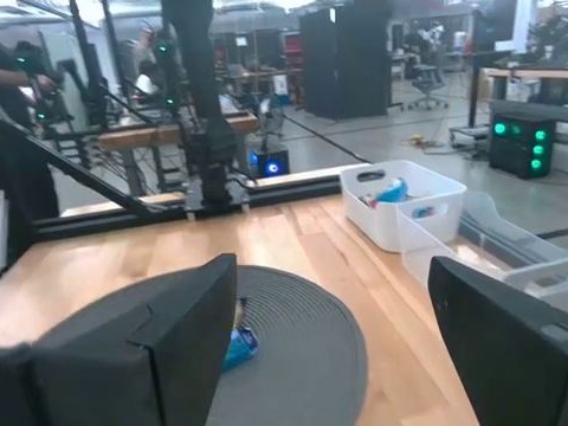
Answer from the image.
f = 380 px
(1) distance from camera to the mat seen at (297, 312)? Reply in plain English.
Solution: The mat seen at (297, 312) is at a depth of 445mm.
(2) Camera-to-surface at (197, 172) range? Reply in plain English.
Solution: The range from the camera to the surface at (197, 172) is 762mm.
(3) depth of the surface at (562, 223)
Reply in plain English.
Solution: The estimated depth of the surface at (562, 223) from the camera is 2324mm.
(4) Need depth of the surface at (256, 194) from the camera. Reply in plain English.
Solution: The camera is separated from the surface at (256, 194) by 802mm.
